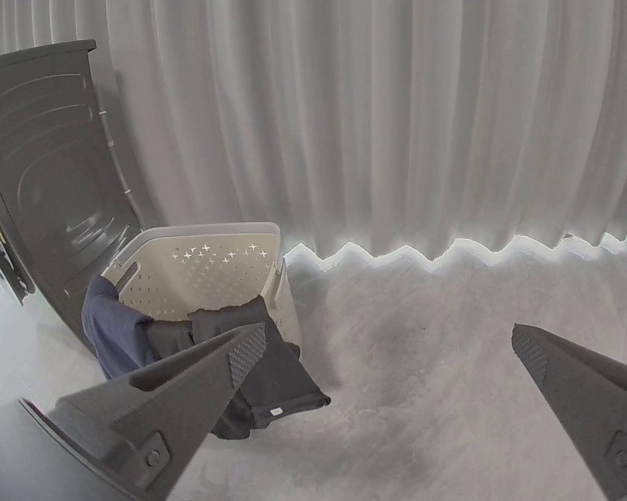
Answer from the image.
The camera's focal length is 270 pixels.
What's the camera depth reading for point 171,201? No need to be exact.
That's 40 inches.
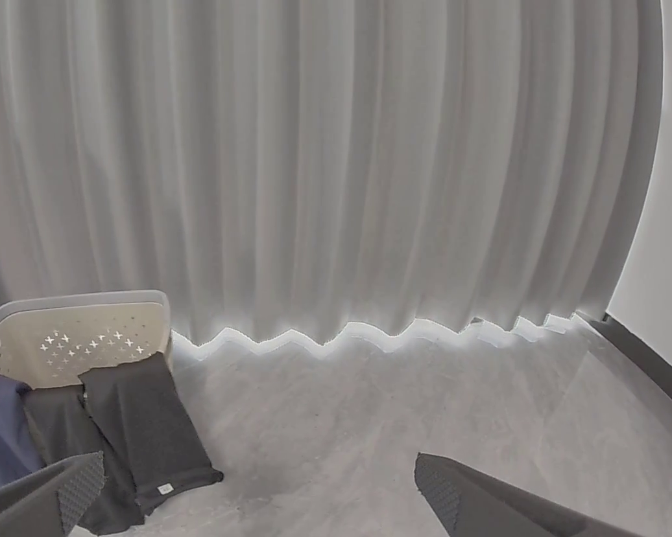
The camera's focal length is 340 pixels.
What's the camera depth reading for point 134,177? No need to be exact.
That's 29 inches.
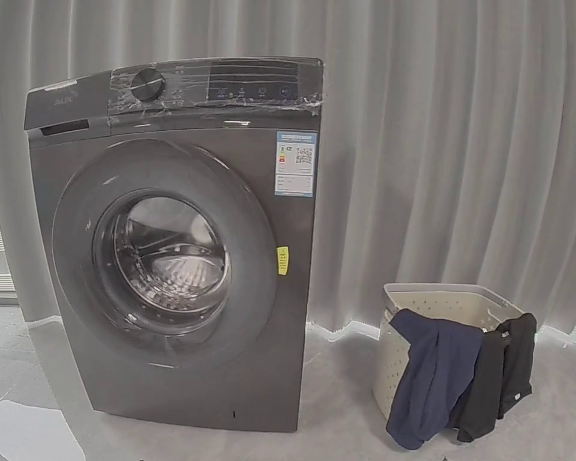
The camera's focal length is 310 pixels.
What's the camera depth reading for point 221,250? No need to be exact.
That's 24 inches.
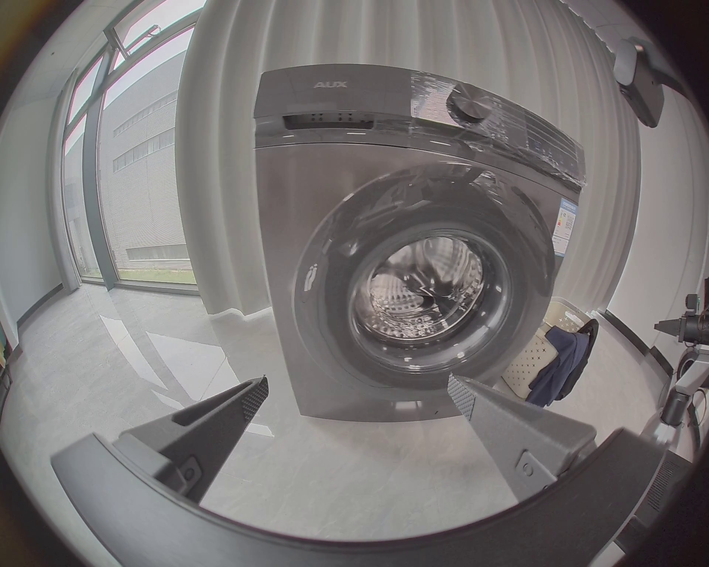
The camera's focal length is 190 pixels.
What's the camera depth reading for point 525,215? No need to be exact.
That's 10 inches.
